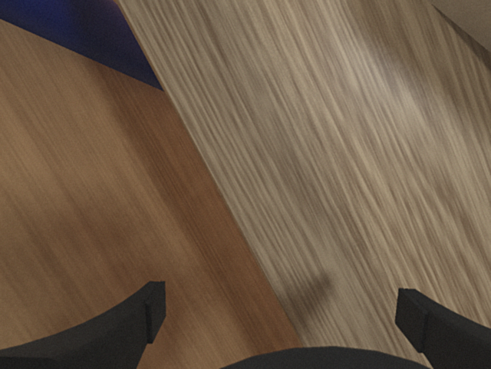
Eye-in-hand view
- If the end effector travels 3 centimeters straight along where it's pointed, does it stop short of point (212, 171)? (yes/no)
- Yes.
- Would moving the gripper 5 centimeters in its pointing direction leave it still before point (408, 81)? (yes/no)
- No.
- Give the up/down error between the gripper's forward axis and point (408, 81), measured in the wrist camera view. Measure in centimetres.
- 9.5 centimeters up.
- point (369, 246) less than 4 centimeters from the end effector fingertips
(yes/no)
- No.
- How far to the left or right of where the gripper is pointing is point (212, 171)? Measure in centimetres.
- 3.3 centimeters to the left.
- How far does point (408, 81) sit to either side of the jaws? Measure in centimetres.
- 6.5 centimeters to the right.
